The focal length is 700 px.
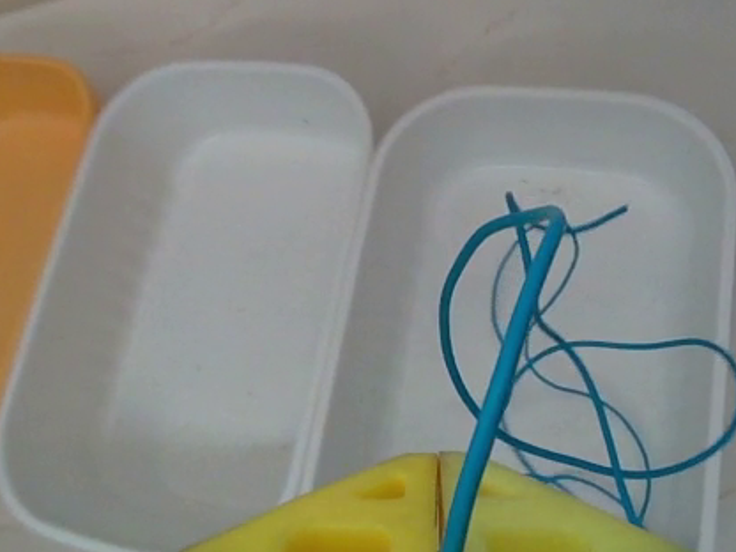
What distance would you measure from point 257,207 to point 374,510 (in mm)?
353

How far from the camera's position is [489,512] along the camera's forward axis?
0.243 ft

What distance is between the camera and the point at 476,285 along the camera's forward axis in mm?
363

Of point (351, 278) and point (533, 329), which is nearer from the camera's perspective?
point (351, 278)

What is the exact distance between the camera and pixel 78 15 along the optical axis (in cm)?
51.1

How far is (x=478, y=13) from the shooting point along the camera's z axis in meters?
0.409

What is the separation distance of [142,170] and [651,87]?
0.294m

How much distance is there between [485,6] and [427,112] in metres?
0.124

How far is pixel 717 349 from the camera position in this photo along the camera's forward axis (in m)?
0.262

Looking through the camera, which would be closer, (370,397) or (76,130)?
(370,397)

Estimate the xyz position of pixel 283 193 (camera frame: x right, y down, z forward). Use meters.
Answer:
(-0.049, -0.049, 0.413)

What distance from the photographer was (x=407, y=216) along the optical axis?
0.363 metres

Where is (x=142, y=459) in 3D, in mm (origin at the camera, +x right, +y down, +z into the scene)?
(-122, 100, 396)

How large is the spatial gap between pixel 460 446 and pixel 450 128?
0.158 metres

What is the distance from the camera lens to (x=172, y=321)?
16.30 inches

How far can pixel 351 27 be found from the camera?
435mm

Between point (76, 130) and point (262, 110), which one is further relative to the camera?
point (76, 130)
